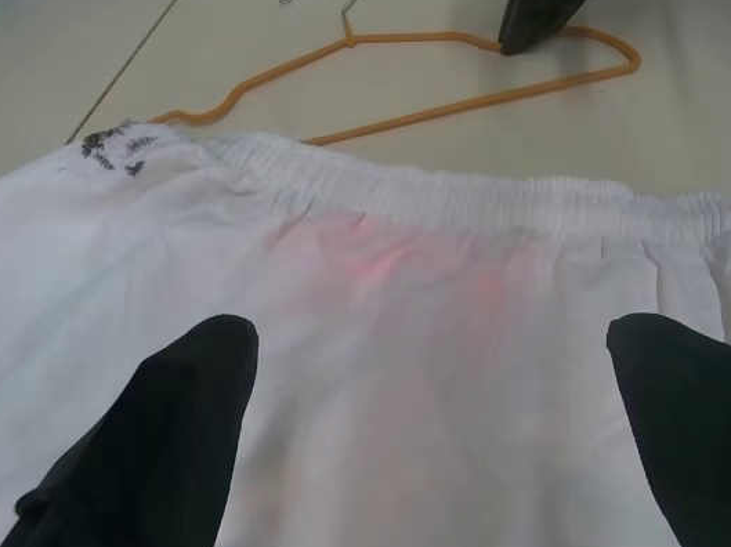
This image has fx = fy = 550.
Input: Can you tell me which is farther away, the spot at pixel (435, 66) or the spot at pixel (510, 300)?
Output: The spot at pixel (435, 66)
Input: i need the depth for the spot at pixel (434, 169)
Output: 24.3 centimeters
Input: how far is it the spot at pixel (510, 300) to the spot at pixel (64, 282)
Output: 16.9 centimeters
